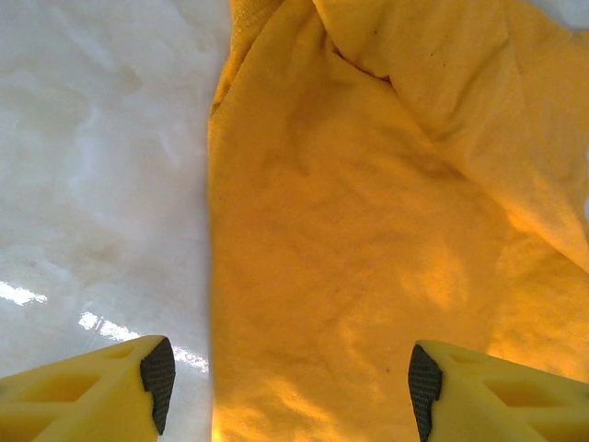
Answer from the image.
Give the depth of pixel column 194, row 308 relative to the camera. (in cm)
Approximately 19.4 cm
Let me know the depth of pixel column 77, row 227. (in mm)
Approximately 168 mm
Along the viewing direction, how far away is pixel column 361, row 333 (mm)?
Approximately 222 mm
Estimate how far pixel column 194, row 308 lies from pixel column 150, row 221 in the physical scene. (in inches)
Approximately 2.1 in
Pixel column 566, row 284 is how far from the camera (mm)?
Approximately 264 mm
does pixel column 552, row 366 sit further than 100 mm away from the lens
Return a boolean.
True
